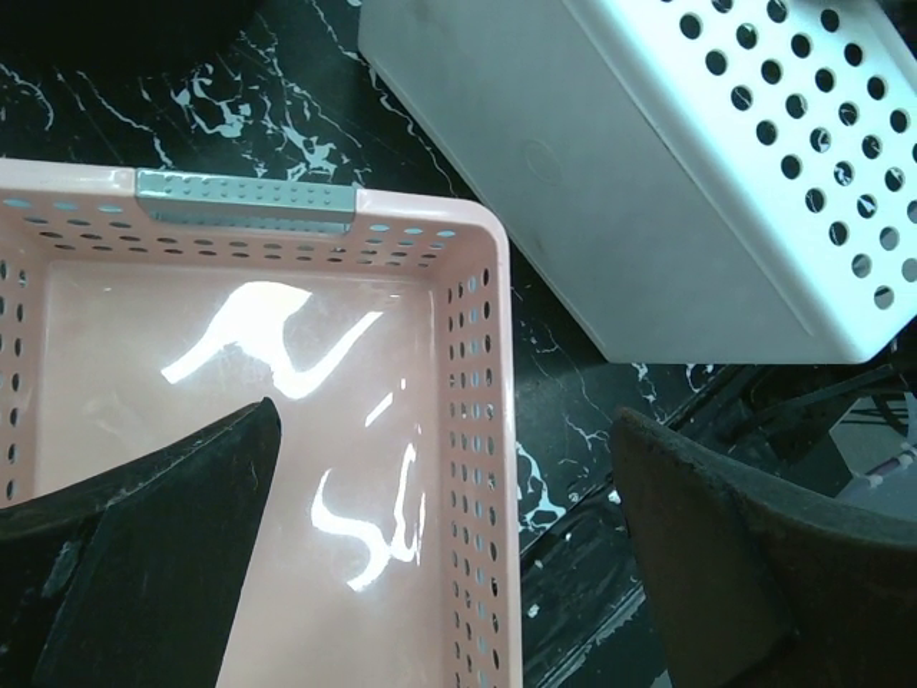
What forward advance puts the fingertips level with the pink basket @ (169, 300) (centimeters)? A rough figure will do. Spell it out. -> eleven centimetres
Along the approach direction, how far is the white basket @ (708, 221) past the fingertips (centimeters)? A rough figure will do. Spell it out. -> nine centimetres
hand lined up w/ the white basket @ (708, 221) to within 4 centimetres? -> no
